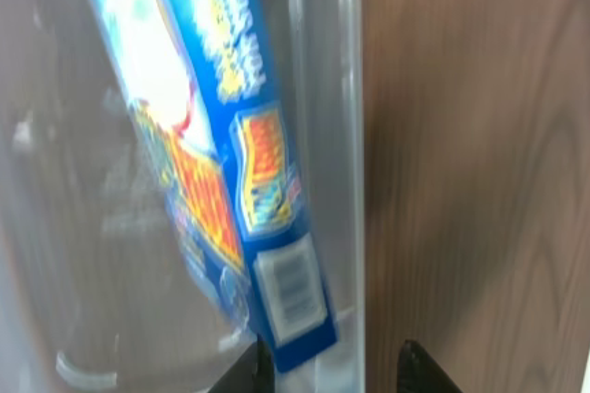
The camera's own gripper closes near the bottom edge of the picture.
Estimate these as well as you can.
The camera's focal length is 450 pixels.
(1) Compared with the jaws, is the container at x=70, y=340 on the left or the right?
Solution: Left.
(2) Measured only along the gripper's pointing direction, how far away from the fingertips is the container?
Solution: About 98 mm.
